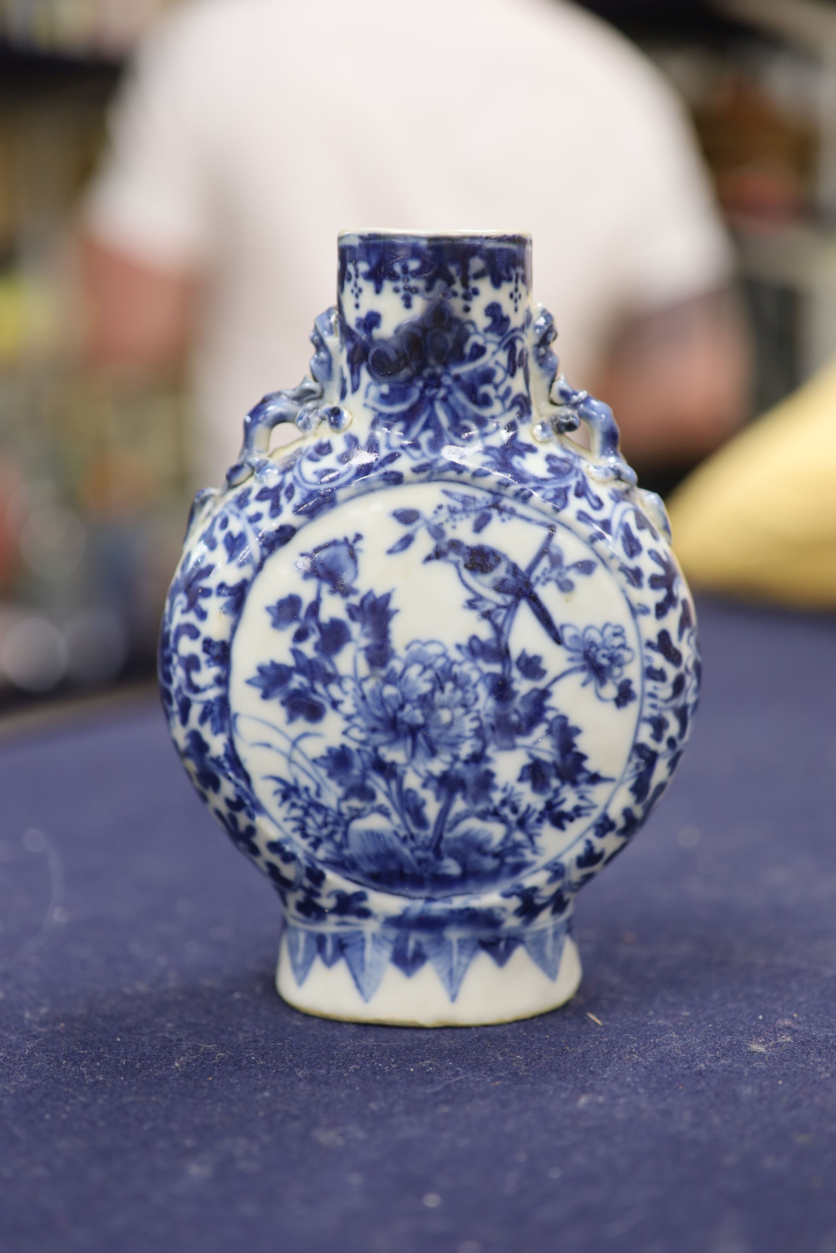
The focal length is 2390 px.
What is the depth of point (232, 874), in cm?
65.4
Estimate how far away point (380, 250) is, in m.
0.524
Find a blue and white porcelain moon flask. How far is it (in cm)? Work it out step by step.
Location: (429, 644)
Edge pixels: (429, 1020), (435, 237)
Size in the image = sqrt((435 - 429)^2 + (1020 - 237)^2) = 783 px
Actual size: about 17.3 cm
Depth = focal length * actual size / size in the image = 2390 * 17.3 / 783 = 52.8 cm
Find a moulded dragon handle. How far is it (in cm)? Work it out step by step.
Location: (295, 404)
Edge pixels: (231, 486), (336, 311)
Size in the image = sqrt((336 - 231)^2 + (486 - 311)^2) = 204 px
Actual size: about 4.6 cm
Depth = focal length * actual size / size in the image = 2390 * 4.6 / 204 = 53.9 cm
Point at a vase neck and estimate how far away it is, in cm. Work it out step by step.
Location: (432, 327)
Edge pixels: (342, 234), (520, 415)
Size in the image = sqrt((520 - 342)^2 + (415 - 234)^2) = 254 px
Actual size: about 5.6 cm
Depth = focal length * actual size / size in the image = 2390 * 5.6 / 254 = 52.7 cm
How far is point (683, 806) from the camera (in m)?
0.716
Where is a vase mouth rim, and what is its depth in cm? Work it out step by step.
Location: (430, 234)
Edge pixels: (337, 234), (530, 234)
Size in the image = 530 - 337 = 193 px
Actual size: about 4.2 cm
Depth = focal length * actual size / size in the image = 2390 * 4.2 / 193 = 52.0 cm
